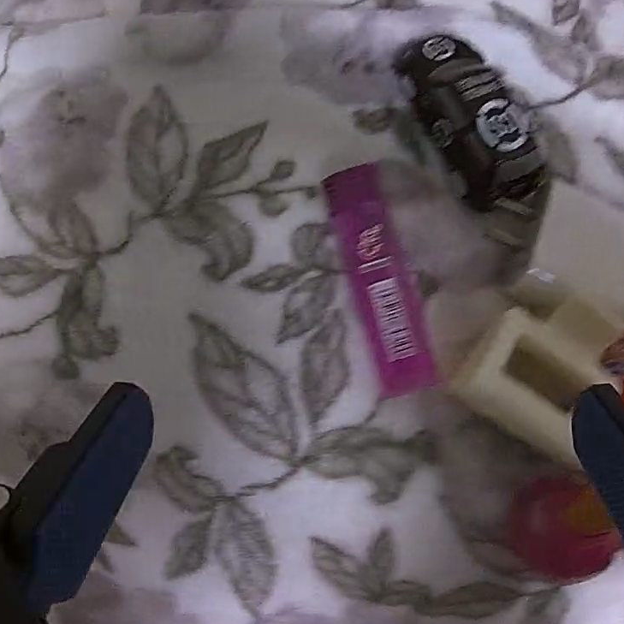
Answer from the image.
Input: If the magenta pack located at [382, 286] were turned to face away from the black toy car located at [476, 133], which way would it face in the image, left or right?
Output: Left.
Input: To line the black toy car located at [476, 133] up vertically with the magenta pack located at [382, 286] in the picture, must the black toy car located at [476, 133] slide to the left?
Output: Yes.
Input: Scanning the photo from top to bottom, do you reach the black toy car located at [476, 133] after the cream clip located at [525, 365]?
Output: No.
